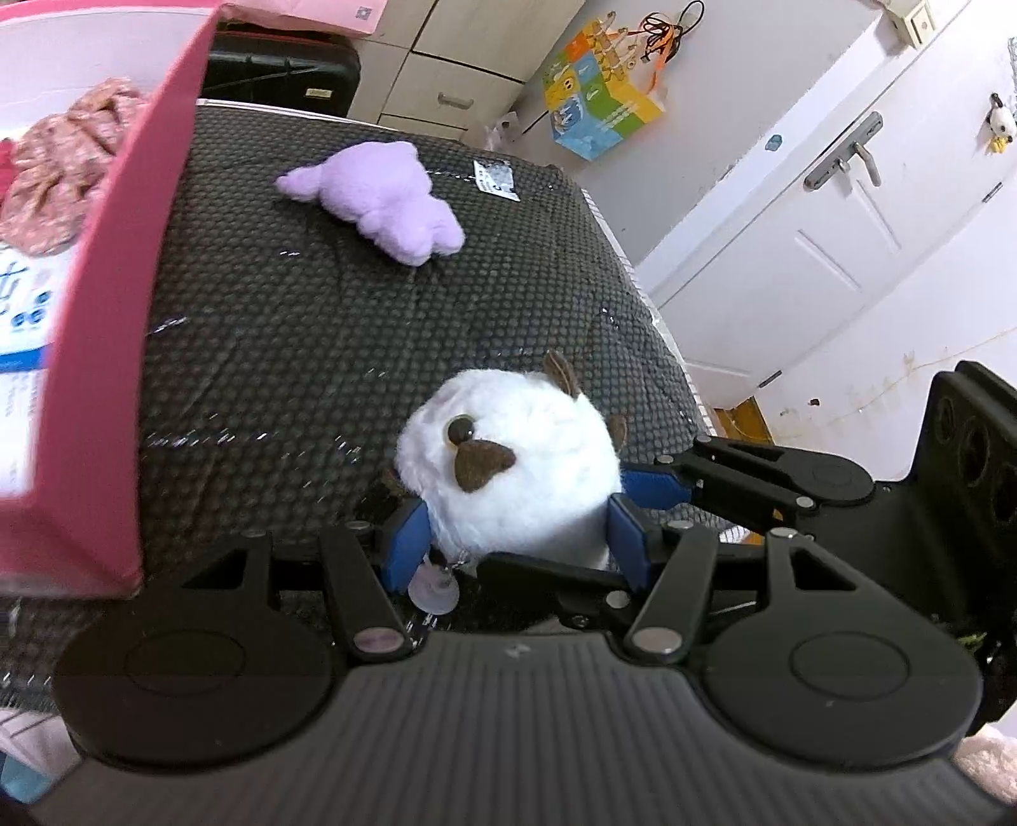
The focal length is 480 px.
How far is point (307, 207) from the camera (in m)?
0.256
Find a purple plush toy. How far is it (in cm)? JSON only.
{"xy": [372, 185], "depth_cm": 24.7}
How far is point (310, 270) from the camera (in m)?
0.233
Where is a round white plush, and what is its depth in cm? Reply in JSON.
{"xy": [545, 509], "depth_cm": 13.7}
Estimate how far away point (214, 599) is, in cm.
6.0
